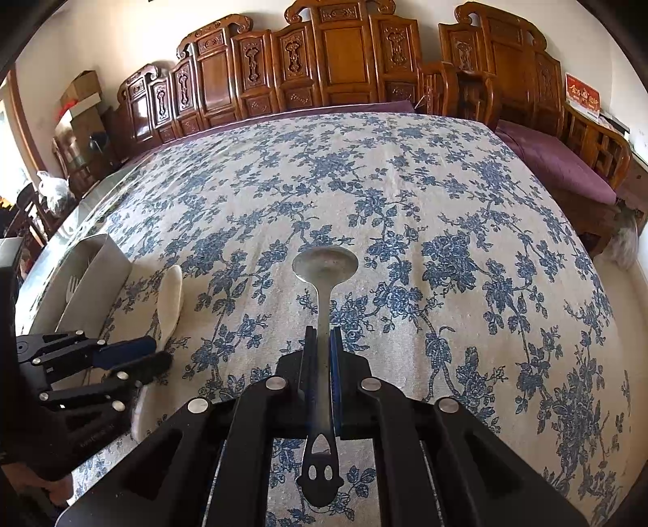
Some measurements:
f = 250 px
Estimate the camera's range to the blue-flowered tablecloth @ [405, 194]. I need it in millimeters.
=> About 252 mm.
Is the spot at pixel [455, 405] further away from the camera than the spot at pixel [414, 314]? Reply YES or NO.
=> NO.
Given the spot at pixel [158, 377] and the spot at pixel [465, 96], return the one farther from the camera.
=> The spot at pixel [465, 96].
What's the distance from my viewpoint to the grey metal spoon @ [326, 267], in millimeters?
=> About 160 mm.
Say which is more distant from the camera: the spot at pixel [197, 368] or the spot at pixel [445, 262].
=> The spot at pixel [445, 262].
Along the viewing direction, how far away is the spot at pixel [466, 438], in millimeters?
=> About 52 mm.
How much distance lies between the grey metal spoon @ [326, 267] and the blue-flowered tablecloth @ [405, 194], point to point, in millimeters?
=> About 151 mm.
